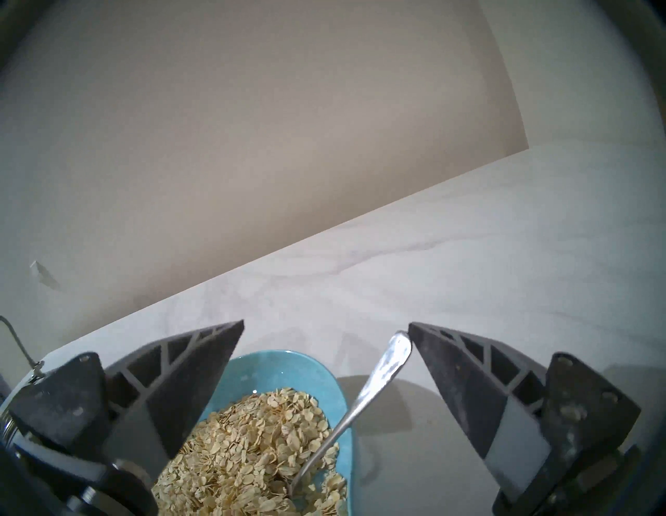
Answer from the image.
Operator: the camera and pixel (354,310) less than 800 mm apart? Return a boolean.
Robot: True
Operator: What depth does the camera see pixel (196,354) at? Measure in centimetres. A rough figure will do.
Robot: 8
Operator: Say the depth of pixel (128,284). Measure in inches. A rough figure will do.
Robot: 38
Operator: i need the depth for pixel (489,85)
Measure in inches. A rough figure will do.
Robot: 28
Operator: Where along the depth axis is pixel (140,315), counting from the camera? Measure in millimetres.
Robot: 767
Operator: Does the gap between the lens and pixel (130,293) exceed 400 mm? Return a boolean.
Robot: True
